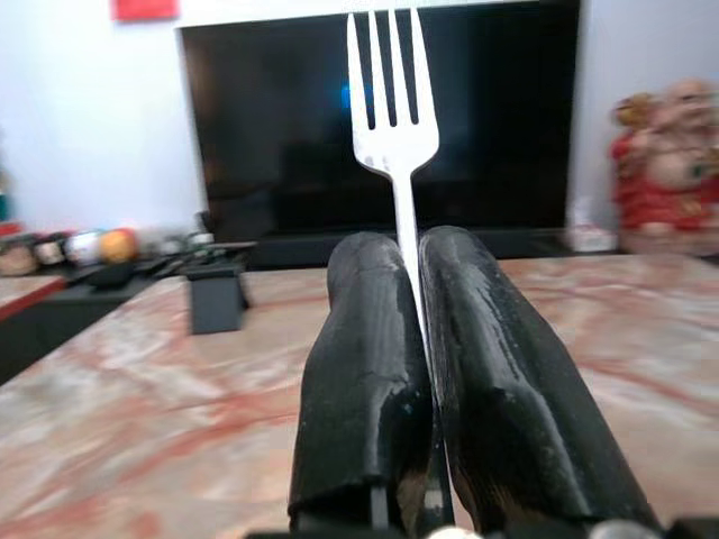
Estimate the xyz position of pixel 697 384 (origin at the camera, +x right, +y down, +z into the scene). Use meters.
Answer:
(0.291, 0.102, 0.382)

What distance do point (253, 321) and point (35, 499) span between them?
30.1cm

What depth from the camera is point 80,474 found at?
1.103 feet

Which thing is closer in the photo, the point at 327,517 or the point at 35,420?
the point at 327,517

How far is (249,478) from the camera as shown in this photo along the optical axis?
1.041 feet

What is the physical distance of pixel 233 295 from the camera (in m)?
0.57

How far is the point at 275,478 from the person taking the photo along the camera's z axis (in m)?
0.32

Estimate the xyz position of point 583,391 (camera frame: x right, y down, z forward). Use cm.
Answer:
(3.4, 1.9, 6.7)

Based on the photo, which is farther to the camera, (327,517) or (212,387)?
(212,387)

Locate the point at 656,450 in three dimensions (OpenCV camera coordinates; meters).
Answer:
(0.209, 0.130, 0.311)

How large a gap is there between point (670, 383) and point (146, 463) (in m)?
0.44

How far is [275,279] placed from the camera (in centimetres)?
75.6

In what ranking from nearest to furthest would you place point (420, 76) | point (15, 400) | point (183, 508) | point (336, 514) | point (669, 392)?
point (336, 514), point (420, 76), point (183, 508), point (669, 392), point (15, 400)

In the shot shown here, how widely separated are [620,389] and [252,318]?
42.8 cm

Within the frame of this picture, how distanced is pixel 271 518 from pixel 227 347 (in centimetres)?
26.6

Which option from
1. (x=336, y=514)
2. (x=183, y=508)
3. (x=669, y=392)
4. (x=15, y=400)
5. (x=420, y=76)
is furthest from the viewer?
(x=15, y=400)

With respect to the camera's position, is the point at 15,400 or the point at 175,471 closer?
the point at 175,471

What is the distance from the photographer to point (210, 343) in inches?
21.11

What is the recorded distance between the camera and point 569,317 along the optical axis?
0.52m

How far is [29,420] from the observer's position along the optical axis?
412 mm

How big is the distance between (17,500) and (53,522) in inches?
1.82

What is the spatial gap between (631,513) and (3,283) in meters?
1.07

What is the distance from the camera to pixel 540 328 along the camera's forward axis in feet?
0.22
